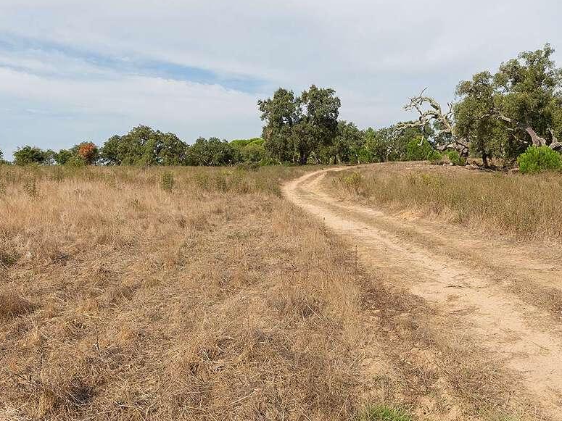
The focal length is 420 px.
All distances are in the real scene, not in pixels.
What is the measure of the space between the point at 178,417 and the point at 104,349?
5.63 feet

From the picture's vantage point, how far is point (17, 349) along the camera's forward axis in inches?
212

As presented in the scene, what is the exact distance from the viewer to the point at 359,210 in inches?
714

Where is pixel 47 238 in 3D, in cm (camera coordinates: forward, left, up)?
(1034, 496, -48)

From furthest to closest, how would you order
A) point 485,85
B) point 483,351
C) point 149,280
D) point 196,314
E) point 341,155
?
point 341,155 → point 485,85 → point 149,280 → point 196,314 → point 483,351

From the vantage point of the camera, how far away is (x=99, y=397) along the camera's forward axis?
4.36 meters

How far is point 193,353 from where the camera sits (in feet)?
15.9

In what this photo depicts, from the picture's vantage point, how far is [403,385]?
14.1ft

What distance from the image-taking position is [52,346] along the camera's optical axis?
544 centimetres

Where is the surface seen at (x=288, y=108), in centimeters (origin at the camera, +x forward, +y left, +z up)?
(6005, -167, 1519)

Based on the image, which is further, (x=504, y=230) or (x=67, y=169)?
(x=67, y=169)

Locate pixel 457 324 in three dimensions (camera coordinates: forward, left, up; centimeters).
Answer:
(568, -243, -151)

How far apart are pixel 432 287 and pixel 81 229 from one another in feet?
28.3

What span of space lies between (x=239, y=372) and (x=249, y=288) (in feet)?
9.28

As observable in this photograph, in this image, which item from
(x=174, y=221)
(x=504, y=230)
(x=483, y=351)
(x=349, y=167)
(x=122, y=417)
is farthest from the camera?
(x=349, y=167)

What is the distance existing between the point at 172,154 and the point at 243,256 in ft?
251

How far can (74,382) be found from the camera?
4506mm

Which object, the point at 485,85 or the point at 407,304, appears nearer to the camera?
the point at 407,304

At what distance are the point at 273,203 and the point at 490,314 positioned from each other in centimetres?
1370

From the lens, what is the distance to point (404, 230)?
12.8 metres

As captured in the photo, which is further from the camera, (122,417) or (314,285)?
(314,285)

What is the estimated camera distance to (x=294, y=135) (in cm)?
5962

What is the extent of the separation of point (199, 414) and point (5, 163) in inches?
1210
